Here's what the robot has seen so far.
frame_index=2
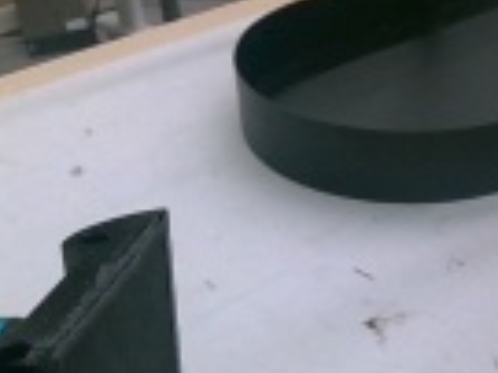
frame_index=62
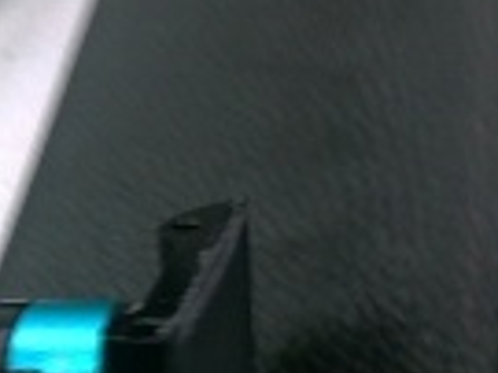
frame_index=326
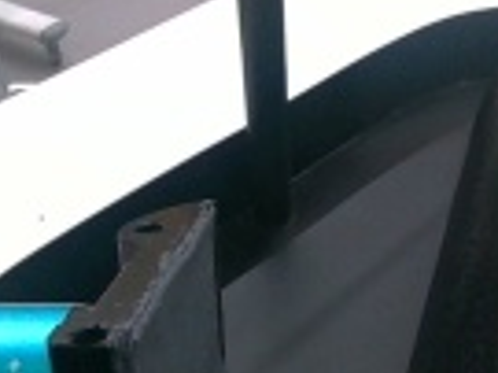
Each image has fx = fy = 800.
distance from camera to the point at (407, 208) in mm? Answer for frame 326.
254 mm
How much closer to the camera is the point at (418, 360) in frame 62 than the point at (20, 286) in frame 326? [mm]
102 mm
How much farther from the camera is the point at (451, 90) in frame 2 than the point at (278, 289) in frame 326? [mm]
133 mm
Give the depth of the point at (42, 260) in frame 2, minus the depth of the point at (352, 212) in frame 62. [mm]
169 mm
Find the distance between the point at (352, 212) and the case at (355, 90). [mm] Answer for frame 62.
24 mm
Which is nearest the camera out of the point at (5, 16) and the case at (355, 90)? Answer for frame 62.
the case at (355, 90)
